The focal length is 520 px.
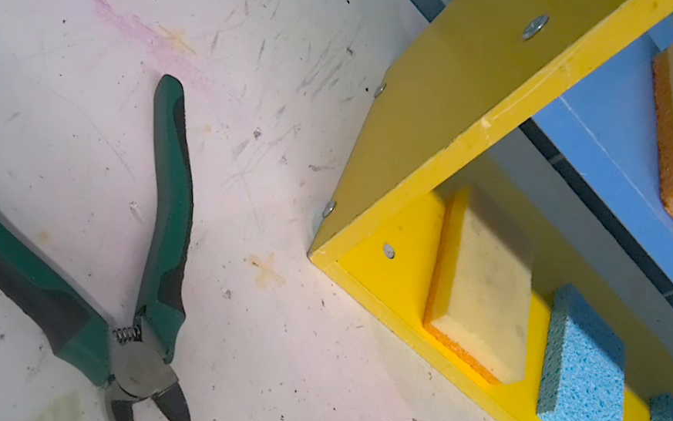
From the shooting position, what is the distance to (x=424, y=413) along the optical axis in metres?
0.306

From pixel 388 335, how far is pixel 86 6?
0.237 metres

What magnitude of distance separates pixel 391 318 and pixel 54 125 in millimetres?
205

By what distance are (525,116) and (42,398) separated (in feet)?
0.698

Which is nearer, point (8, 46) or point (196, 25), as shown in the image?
point (8, 46)

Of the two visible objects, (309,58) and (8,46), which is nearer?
(8,46)

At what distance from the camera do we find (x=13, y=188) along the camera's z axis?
0.215 m

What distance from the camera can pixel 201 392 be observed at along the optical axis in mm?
223

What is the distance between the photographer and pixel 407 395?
12.02 inches

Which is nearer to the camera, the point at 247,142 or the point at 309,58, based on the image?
the point at 247,142

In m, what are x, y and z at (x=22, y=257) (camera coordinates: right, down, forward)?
(-0.119, 0.016, 0.185)

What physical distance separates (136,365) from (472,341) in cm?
20.4

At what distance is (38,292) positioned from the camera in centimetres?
18.3

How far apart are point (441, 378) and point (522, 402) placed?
6.6 centimetres

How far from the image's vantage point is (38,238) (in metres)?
0.211

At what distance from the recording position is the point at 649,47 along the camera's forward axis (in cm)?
32.7

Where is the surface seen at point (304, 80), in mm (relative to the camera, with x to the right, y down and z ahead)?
(-25, -76, 379)

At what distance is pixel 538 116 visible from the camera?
0.731ft

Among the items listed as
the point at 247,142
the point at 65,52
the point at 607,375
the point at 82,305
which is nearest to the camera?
the point at 82,305

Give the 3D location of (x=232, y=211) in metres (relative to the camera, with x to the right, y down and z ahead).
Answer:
(-0.058, 0.003, 0.285)

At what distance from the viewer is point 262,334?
25.9 cm

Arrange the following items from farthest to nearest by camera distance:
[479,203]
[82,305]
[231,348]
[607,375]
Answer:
[607,375]
[479,203]
[231,348]
[82,305]

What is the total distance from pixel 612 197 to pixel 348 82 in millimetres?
221
